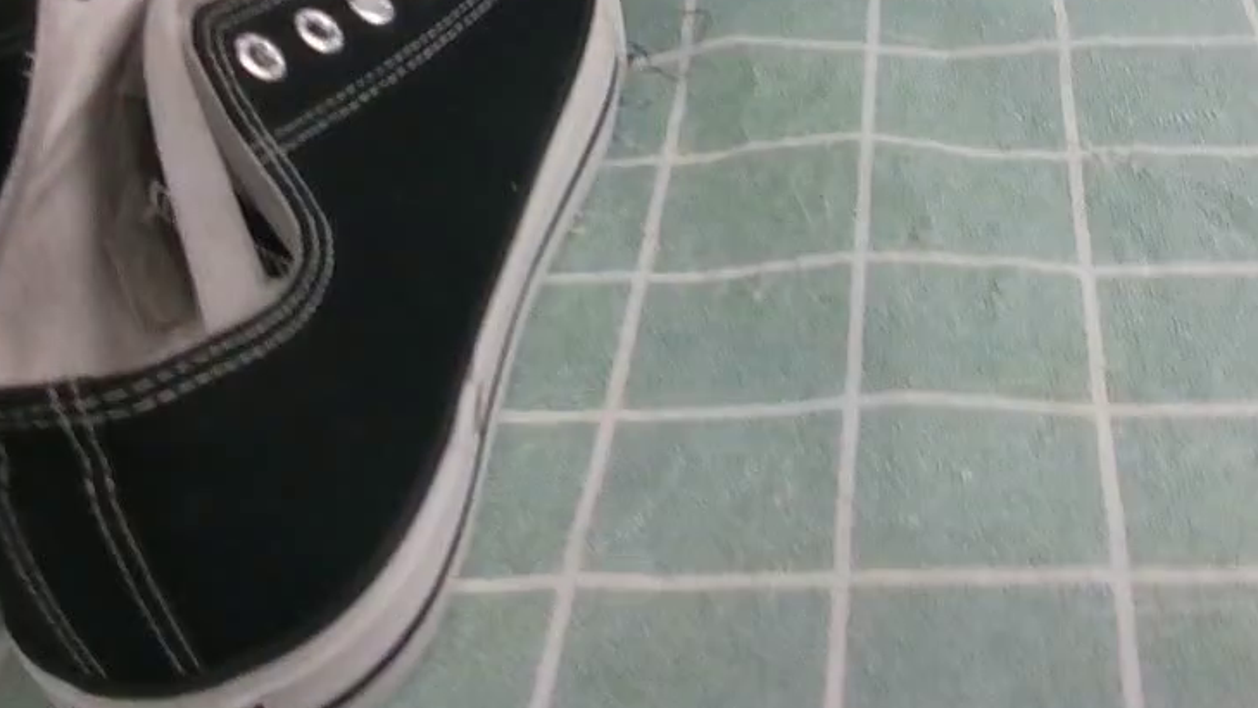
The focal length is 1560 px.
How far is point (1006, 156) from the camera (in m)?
0.357
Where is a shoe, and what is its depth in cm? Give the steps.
Location: (327, 73)
Endpoints: (3, 197), (512, 342)
Size in the image = sqrt((512 - 3)^2 + (342 - 197)^2) = 529 px
Physical size: about 9.1 cm
Depth = focal length * physical size / size in the image = 1560 * 9.1 / 529 = 26.8 cm
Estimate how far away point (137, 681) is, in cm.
22.6
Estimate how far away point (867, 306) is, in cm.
32.2
